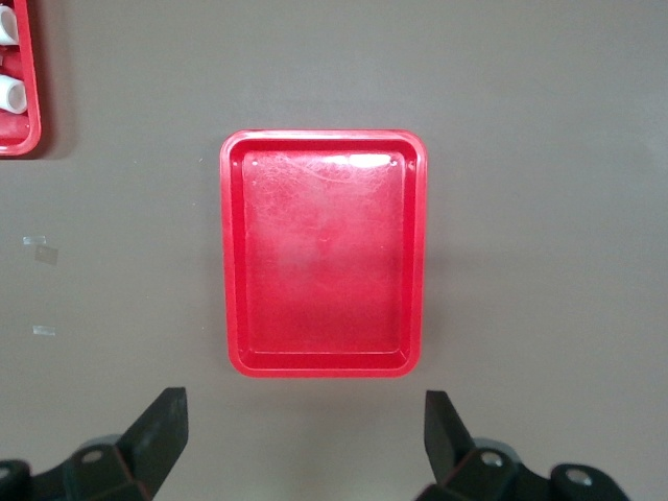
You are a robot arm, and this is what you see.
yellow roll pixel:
Not in frame.
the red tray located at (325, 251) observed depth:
55.9 cm.
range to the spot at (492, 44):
51.8 cm.
